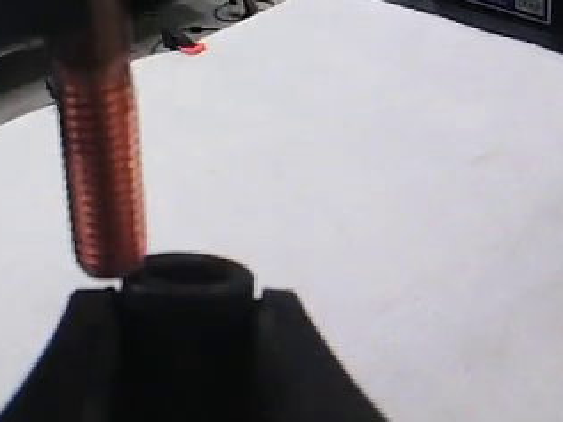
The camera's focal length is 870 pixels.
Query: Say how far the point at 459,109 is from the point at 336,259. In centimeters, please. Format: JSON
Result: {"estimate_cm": 19}
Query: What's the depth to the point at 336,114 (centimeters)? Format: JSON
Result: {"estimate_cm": 66}
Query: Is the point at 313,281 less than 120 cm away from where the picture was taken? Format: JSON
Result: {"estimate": true}
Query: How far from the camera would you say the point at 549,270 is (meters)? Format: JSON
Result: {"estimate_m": 0.49}
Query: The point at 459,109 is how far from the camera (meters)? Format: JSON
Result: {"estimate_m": 0.64}
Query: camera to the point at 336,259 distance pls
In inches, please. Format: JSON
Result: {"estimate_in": 20}
